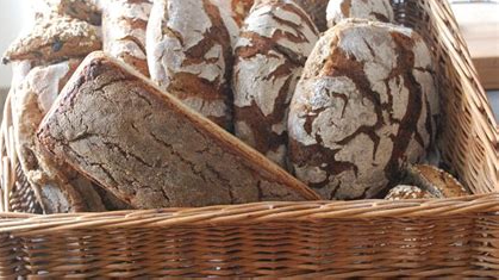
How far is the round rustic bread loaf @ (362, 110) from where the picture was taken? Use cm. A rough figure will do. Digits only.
114
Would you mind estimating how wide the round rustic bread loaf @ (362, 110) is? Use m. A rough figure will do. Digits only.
0.19
